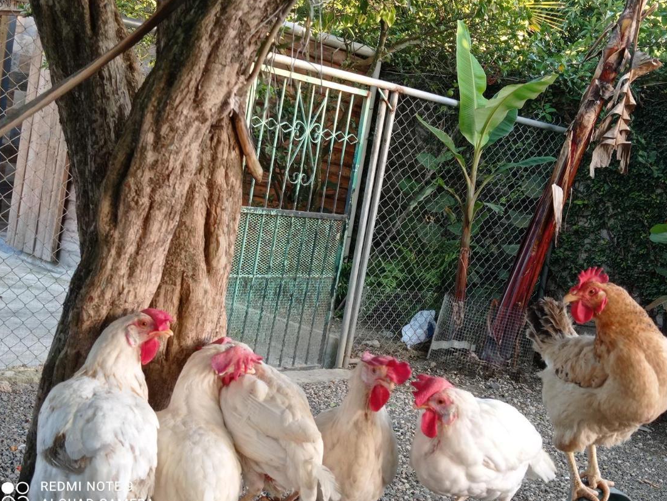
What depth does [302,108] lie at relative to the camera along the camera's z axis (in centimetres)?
514

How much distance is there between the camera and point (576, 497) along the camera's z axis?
118 inches

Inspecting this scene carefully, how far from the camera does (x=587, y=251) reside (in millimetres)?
7004

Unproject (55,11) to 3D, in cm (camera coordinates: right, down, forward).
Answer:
(-94, -81, 213)

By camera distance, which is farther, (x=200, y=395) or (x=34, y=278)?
(x=34, y=278)

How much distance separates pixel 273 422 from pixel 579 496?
67.0 inches

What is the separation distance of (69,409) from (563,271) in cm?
625

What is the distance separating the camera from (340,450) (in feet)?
8.09

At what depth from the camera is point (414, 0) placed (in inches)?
231

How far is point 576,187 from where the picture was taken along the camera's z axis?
708 cm

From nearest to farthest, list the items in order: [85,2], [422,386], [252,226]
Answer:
1. [85,2]
2. [422,386]
3. [252,226]

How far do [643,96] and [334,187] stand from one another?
11.6ft

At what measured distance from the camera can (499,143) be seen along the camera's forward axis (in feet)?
23.6

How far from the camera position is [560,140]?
7.04 metres

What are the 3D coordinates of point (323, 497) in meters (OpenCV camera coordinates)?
(-0.04, 0.89, 2.24)

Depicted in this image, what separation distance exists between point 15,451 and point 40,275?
4.08 meters

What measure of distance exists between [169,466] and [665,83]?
6.45 meters

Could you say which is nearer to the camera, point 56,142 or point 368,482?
point 368,482

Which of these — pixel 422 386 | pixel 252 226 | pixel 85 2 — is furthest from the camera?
pixel 252 226

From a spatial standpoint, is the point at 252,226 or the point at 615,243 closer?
the point at 252,226

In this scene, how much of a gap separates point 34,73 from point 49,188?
4.35 ft

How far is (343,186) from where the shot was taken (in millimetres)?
7556

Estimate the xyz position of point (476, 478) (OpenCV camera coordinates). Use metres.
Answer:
(0.59, 0.93, 2.53)
